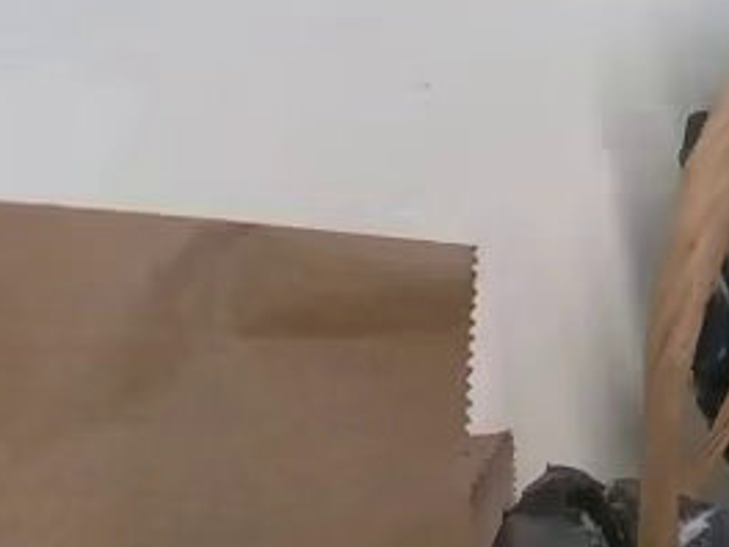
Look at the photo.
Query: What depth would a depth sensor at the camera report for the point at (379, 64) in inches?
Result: That's 13.0 in.
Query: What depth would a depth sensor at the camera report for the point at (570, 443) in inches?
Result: That's 8.4 in.
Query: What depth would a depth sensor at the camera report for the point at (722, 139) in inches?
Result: That's 2.7 in.
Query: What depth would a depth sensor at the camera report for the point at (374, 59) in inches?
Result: That's 13.1 in.
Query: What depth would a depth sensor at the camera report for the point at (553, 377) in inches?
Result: That's 9.1 in.
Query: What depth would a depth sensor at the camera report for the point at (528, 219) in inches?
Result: That's 10.9 in.
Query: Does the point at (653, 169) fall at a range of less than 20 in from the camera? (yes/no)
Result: yes
